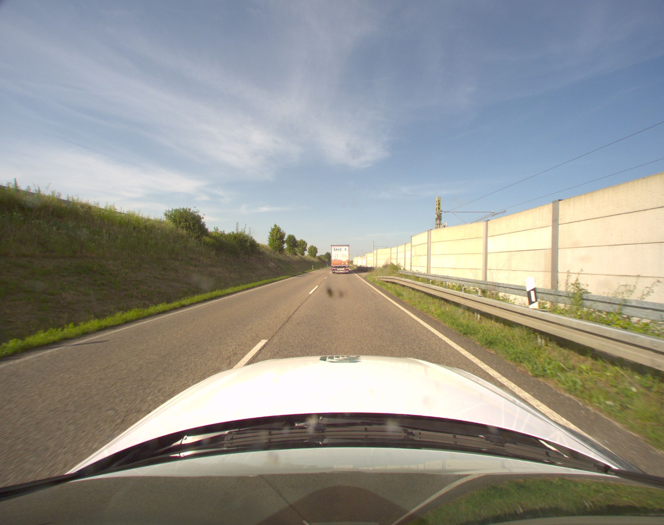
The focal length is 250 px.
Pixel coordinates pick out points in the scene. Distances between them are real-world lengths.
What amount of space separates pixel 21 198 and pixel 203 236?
11.8 m

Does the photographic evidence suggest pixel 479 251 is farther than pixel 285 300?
Yes

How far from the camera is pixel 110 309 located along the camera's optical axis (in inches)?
341

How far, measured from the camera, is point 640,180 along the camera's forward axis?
25.2ft

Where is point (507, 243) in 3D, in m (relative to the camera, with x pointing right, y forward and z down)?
(9.43, 13.74, -0.98)

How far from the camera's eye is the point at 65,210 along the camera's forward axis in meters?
12.5

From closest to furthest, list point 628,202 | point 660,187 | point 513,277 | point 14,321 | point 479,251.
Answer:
1. point 14,321
2. point 660,187
3. point 628,202
4. point 513,277
5. point 479,251

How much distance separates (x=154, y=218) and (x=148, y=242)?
500 cm

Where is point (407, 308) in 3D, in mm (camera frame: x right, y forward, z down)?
(2337, 8196, 1548)

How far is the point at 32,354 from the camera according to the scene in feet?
14.0

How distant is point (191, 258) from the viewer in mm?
18486

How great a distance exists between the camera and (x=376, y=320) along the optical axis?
6561 mm

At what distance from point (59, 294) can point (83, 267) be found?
265 centimetres

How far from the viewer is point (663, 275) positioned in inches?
280

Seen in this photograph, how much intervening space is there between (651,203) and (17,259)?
66.7ft

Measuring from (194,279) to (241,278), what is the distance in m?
6.10

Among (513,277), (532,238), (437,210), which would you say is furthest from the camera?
(437,210)

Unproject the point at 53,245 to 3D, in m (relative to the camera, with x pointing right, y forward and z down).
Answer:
(-11.36, 9.98, -0.63)

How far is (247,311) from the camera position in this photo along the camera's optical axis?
7913 millimetres

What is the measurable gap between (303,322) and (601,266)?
10578mm

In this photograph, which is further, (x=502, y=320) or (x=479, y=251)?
(x=479, y=251)

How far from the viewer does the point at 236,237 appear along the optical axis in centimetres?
2854

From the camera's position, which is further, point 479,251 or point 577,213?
point 479,251
